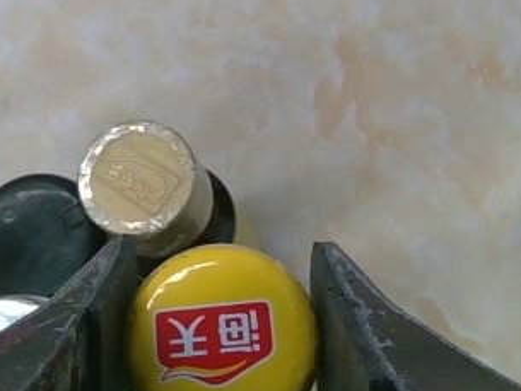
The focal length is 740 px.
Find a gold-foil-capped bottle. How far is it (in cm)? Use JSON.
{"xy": [142, 176], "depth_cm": 16.8}
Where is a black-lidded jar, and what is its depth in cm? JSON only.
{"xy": [26, 233], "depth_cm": 21.5}
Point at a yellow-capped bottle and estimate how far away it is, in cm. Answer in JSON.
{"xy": [222, 342], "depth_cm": 11.8}
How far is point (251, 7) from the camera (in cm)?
34.8
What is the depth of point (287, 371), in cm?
11.6
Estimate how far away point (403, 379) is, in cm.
8.1
